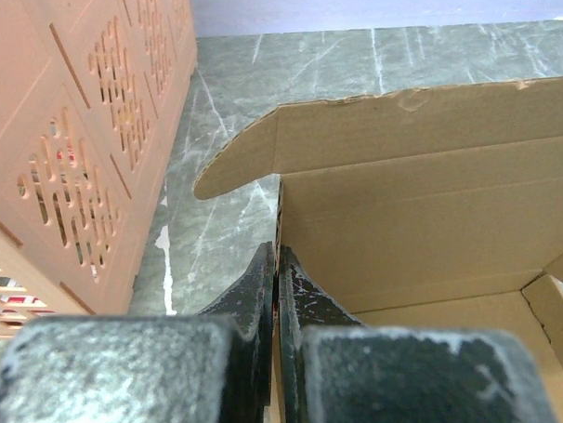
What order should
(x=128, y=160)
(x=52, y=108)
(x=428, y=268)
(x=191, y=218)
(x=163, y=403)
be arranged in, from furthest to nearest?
(x=191, y=218) > (x=128, y=160) > (x=428, y=268) > (x=52, y=108) > (x=163, y=403)

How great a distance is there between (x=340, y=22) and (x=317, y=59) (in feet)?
0.322

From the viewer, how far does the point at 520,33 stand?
0.502 metres

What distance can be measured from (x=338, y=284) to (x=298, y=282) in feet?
0.388

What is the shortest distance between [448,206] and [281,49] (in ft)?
1.117

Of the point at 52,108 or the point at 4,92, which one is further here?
the point at 52,108

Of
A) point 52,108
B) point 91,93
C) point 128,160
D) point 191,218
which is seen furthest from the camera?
point 191,218

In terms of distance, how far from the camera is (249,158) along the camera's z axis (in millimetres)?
134

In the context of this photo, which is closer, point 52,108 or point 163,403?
point 163,403

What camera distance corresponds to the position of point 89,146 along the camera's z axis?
0.609 feet

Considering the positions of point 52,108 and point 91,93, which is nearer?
point 52,108

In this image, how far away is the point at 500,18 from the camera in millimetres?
522

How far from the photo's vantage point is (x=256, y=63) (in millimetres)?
422

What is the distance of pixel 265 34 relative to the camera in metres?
0.459

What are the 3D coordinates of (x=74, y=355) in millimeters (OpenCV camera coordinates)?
(-18, 13, 32)

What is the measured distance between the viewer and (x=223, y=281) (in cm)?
26.3

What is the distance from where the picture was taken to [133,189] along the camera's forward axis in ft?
0.813

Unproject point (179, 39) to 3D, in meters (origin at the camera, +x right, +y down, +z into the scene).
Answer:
(-0.096, -0.162, 0.342)

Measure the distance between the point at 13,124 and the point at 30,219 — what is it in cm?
3.7

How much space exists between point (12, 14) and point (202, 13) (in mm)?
360

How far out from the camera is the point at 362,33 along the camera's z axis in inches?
18.72

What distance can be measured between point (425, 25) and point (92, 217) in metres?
0.497

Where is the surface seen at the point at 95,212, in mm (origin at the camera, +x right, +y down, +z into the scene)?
(-101, 1, 196)
